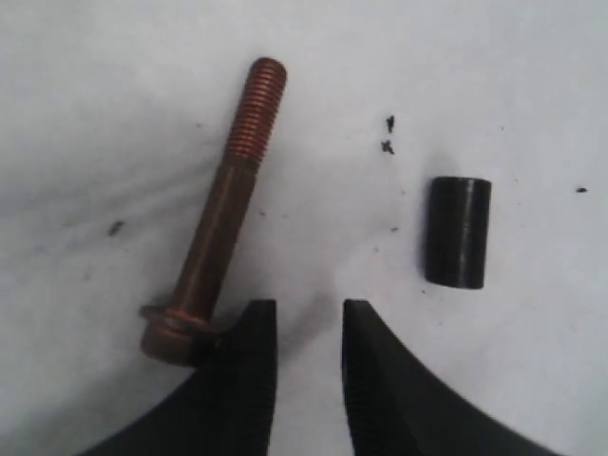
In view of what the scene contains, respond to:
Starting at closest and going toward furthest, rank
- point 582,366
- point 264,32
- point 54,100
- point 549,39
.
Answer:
point 54,100 → point 264,32 → point 549,39 → point 582,366

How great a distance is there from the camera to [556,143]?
18.9cm

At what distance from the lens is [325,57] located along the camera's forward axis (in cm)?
13.0

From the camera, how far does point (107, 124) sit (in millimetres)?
103

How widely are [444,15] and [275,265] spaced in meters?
0.097

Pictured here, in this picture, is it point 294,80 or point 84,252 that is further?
point 294,80

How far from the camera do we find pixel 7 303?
0.313 ft

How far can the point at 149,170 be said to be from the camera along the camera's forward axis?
0.108 meters

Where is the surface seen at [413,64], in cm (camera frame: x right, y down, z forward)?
(3.4, -4.5, 14.7)

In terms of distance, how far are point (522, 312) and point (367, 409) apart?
12.5 cm

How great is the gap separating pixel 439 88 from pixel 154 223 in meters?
0.100

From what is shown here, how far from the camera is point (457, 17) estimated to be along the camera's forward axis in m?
0.156

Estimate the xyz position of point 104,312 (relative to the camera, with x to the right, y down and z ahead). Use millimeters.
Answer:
(-45, 23, 105)

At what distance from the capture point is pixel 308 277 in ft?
0.436

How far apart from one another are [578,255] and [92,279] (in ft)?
0.626

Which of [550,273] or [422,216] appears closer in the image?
[422,216]

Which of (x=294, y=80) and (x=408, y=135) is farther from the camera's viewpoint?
(x=408, y=135)

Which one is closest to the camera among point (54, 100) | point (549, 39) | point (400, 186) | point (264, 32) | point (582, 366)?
point (54, 100)

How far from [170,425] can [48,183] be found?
0.058 metres

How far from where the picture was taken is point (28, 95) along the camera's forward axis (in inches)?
3.73

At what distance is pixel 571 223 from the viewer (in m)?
0.198

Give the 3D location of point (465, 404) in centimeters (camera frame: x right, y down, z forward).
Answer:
(2.5, 3.0, 7.3)

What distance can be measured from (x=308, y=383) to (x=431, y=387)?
6.5 cm
